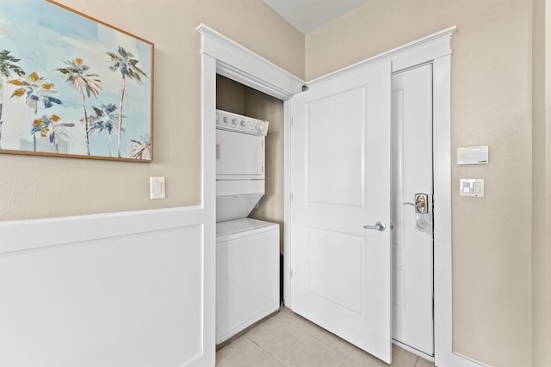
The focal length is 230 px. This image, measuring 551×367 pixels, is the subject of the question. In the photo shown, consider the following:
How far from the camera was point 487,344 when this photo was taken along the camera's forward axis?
140 centimetres

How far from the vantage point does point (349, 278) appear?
176cm

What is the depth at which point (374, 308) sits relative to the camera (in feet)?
5.27

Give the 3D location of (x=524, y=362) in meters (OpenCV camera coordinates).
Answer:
(1.39, 1.00, 1.30)

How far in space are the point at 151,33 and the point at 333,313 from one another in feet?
7.42

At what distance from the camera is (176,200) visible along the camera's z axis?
1.40m

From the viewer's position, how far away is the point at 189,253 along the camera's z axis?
1.45 metres

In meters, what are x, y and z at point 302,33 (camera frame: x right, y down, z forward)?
(0.27, -1.48, 2.30)

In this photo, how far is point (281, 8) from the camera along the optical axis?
197 centimetres

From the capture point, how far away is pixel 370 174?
161 cm

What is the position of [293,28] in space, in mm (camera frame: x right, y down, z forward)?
(167, -1462, 2201)

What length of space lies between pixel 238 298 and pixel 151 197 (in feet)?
3.49

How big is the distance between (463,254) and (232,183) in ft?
5.46

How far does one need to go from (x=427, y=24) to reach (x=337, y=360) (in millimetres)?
2399

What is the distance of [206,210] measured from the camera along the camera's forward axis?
1517mm

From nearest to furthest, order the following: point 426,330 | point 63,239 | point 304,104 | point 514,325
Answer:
point 63,239
point 514,325
point 426,330
point 304,104

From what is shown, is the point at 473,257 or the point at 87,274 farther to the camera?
the point at 473,257

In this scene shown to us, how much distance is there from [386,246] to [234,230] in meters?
1.12

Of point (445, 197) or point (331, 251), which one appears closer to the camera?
point (445, 197)

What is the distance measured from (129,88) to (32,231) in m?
0.77

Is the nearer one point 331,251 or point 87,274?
point 87,274

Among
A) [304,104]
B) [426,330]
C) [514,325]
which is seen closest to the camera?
[514,325]

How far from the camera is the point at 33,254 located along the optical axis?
96 centimetres
